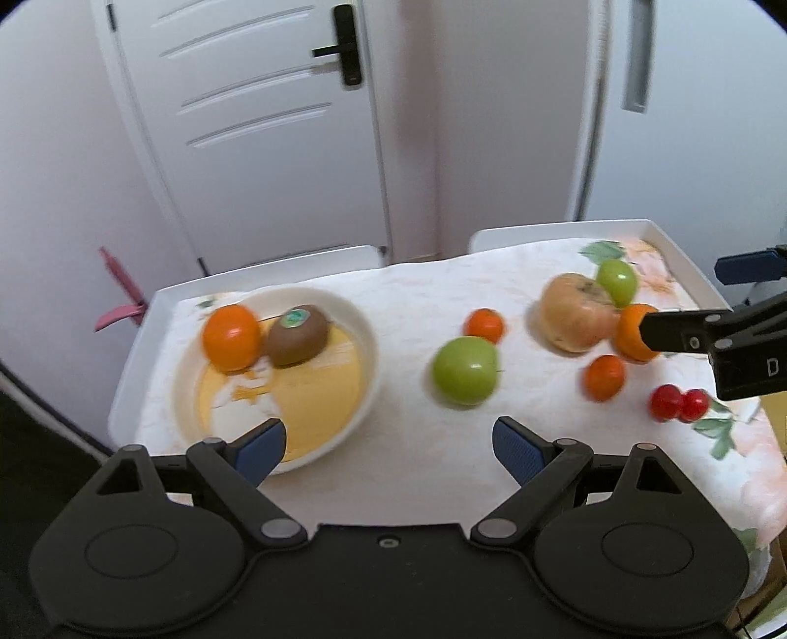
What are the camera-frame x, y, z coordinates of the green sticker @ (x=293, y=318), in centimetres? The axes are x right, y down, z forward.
(-8.3, -1.9, 31.3)

